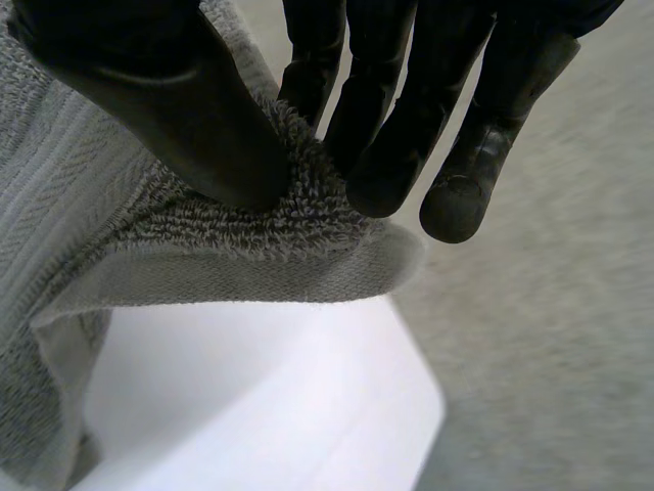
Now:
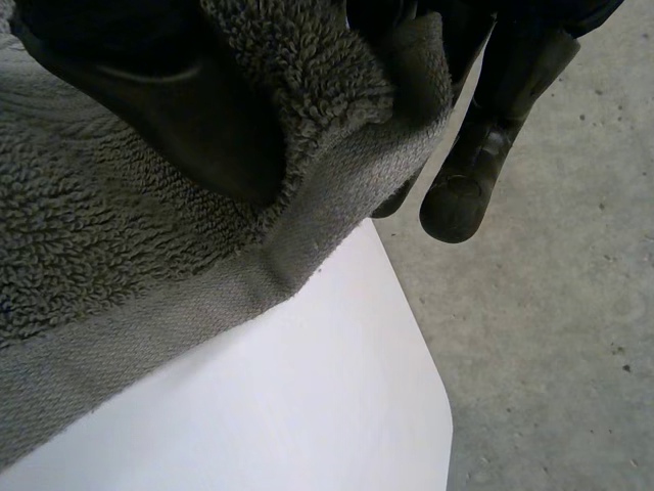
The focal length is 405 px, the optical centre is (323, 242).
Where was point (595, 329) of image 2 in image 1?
[538, 337]
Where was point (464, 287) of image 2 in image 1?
[444, 312]
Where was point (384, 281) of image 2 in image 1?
[382, 312]
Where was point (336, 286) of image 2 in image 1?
[337, 321]
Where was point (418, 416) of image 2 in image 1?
[406, 403]
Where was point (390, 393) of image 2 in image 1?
[379, 386]
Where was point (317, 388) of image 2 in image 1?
[320, 379]
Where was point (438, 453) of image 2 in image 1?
[426, 430]
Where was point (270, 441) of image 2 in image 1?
[291, 402]
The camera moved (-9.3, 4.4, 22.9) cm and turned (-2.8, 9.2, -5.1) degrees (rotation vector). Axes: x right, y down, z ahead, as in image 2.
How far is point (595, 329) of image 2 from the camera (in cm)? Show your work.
Same point in image 1: (538, 337)
Lens distortion: small
With the camera's turn undone = (538, 337) rotated by (2.8, -9.2, 5.1) degrees = (451, 325)
Shift in x = 451 − 595 = -144 px
Pixels from centre = 451 − 323 = 128 px
Depth = (focal length × move right − pixels from centre × move ahead) / shift = (405 × (-9.3) − 128 × 22.9) / (-144) = (-3766.5 − 2931.2) / (-144) = -6697.7 / (-144) = 46.5 cm
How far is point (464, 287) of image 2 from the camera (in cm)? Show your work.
Same point in image 1: (444, 312)
Lens distortion: small
With the camera's turn undone = (444, 312) rotated by (2.8, -9.2, 5.1) degrees = (370, 297)
Shift in x = 370 − 464 = -94 px
Pixels from centre = 370 − 323 = 47 px
Depth = (focal length × move right − pixels from centre × move ahead) / shift = (405 × (-9.3) − 47 × 22.9) / (-94) = (-3766.5 − 1076.3) / (-94) = -4842.8 / (-94) = 51.5 cm
